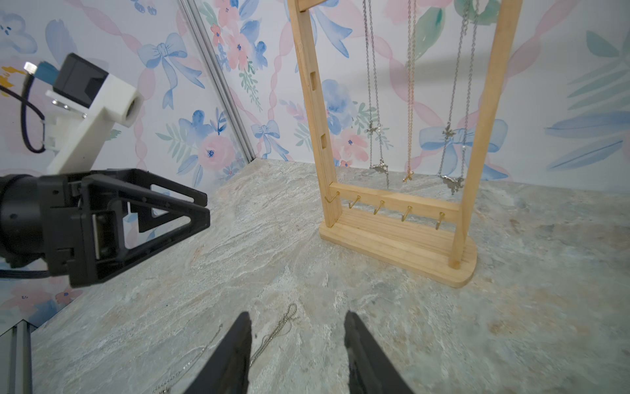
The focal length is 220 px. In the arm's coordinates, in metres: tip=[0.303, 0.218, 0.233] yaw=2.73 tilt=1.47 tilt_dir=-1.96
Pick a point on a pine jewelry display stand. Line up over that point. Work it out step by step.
Pine jewelry display stand: pixel (438, 253)
Going straight down, the gripper lands: below the picture
Offset right in the picture ≈ 0.160 m
Offset up in the picture ≈ 0.189 m
Picture right, in the arm's axes = (cos(yaw), sin(yaw)) = (cos(2.73), sin(2.73)) = (-0.916, 0.400)
Picture up, in the arm's axes = (-sin(yaw), cos(yaw)) = (-0.400, -0.916)
Move = offset right × picture right + offset up × picture up = 0.160 × (-0.916, 0.400) + 0.189 × (-0.400, -0.916) = (-0.222, -0.109) m
Goal = tip + move = (0.303, 0.218) + (-0.222, -0.109) = (0.081, 0.109) m
Distance to move = √((-0.222)² + (-0.109)²) = 0.247 m
Lined up before moving (within 0.02 m)? 0.247 ≥ 0.02, so no
